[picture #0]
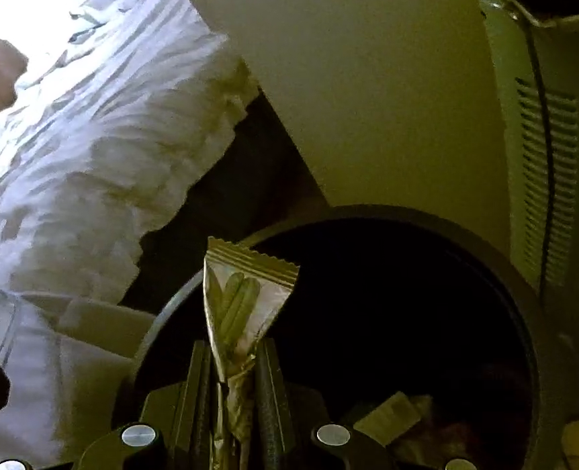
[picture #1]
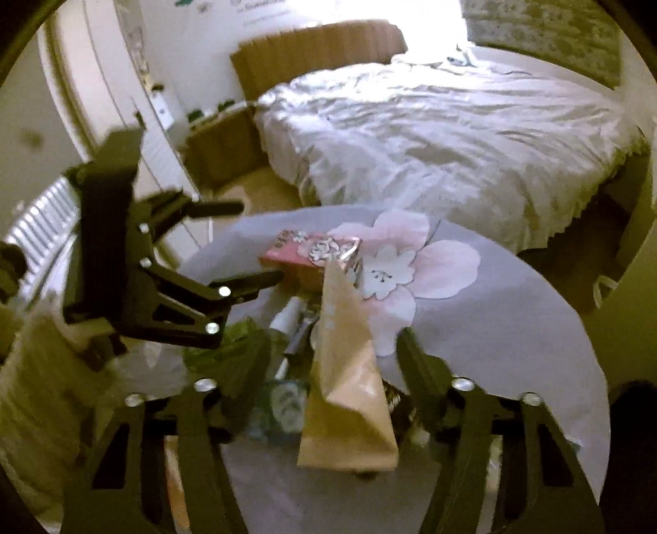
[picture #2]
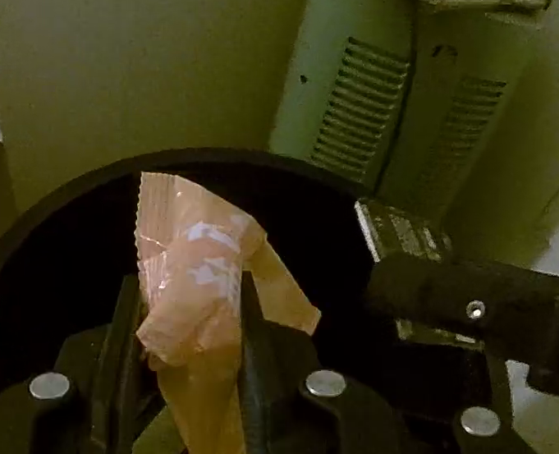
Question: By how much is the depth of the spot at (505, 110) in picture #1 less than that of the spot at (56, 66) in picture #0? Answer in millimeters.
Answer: 1230

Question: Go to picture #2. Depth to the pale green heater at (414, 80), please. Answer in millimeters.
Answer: 377

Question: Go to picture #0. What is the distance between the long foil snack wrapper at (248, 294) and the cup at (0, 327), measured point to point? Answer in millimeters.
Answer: 249

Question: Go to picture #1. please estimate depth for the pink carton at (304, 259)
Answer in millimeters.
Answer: 219

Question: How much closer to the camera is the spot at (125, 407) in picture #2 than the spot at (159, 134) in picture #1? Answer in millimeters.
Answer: 949

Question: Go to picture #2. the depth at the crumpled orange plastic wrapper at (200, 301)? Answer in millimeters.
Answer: 107

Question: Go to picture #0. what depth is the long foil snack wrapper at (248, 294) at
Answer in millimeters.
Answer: 129

